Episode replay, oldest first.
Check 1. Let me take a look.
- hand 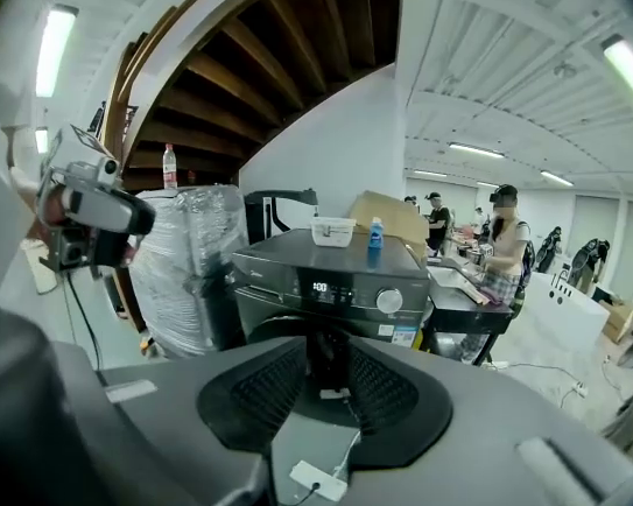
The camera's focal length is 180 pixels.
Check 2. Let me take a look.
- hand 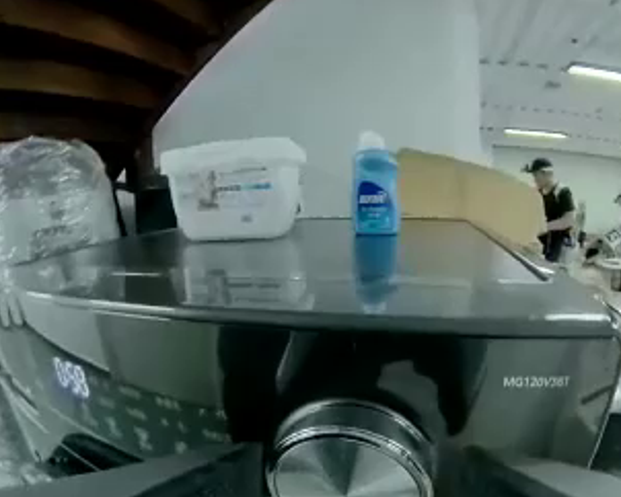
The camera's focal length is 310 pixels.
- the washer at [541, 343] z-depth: 8 cm
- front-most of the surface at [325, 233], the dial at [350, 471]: the dial at [350, 471]
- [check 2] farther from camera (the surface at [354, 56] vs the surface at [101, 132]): the surface at [101, 132]
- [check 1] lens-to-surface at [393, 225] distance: 110 cm
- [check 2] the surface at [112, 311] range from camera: 14 cm
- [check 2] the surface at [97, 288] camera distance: 18 cm
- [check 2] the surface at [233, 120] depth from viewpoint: 164 cm
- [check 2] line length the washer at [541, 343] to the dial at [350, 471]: 8 cm
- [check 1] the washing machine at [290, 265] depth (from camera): 47 cm
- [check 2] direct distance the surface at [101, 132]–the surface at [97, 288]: 192 cm
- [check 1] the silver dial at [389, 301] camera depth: 40 cm
